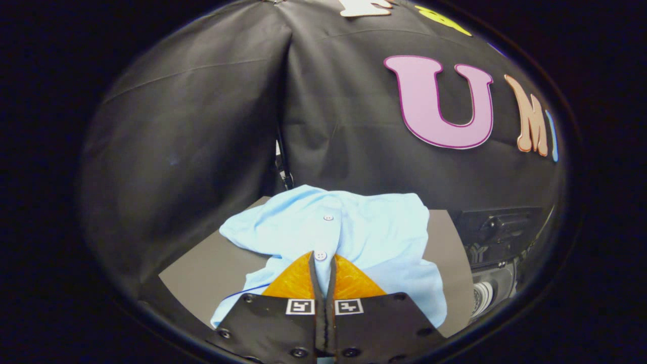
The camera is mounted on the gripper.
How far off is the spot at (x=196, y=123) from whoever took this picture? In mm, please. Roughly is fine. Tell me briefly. Looks like 238 mm.
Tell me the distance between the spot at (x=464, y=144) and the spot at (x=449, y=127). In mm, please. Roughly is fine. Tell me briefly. Looks like 65 mm.
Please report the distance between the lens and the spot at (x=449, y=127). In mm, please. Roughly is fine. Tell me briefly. 292 mm or so.
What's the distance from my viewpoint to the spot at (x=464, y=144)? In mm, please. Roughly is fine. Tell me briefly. Depth: 294 mm.
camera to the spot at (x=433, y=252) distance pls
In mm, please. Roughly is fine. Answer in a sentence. The spot at (x=433, y=252) sits about 170 mm away.
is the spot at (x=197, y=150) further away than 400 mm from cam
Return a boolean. false
